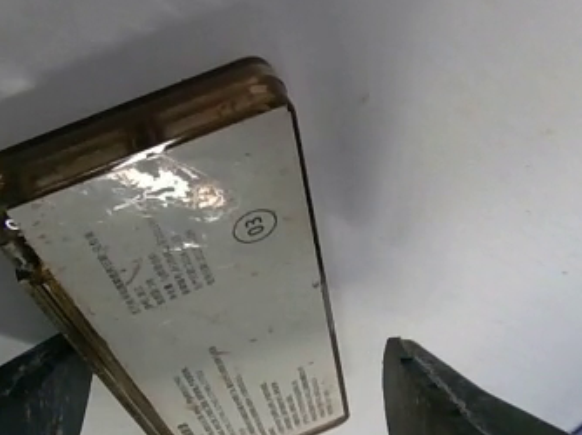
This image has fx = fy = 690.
**Question:** Which side edge of the image, right or left, would the brown-gold palette reach if pushed sideways along the longest route out?
**Answer:** right

**Question:** Scanning sideways across the image, starting from which edge, right or left, would the brown-gold palette turn up later?
**Answer:** right

